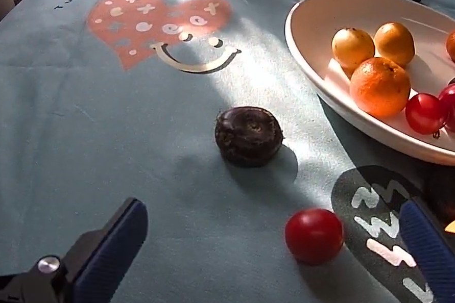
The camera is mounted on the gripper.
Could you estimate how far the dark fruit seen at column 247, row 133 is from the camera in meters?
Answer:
0.194 metres
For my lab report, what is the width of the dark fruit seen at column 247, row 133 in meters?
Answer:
0.043 metres
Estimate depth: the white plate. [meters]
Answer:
0.302 metres
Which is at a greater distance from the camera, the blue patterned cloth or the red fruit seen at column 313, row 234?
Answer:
the blue patterned cloth
